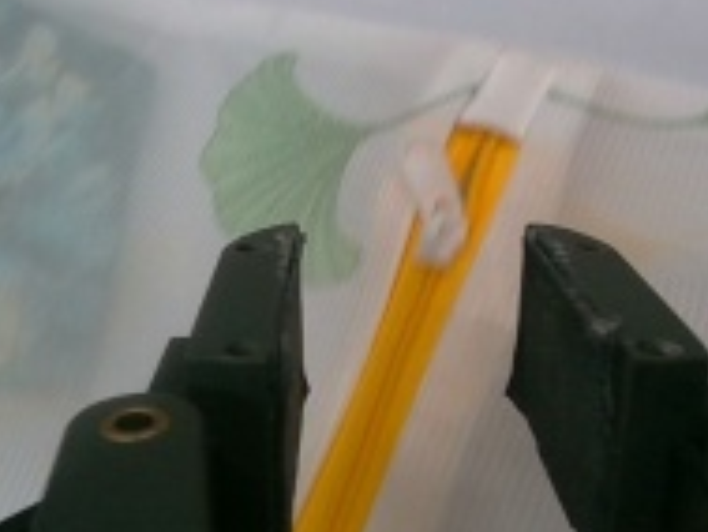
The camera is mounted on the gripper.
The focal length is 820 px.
The spot at [455, 24] or the zipper seen at [380, 440], which one's closer?
The zipper seen at [380, 440].
The spot at [196, 211] or the spot at [455, 473], which one's closer?
The spot at [455, 473].
The spot at [354, 50] or the spot at [687, 395], which one's closer?
The spot at [687, 395].
Depth reading at the spot at [511, 515]?
~12.1 centimeters.
how far away is the spot at [477, 515] from the camera in this shot
~12.2 centimeters.
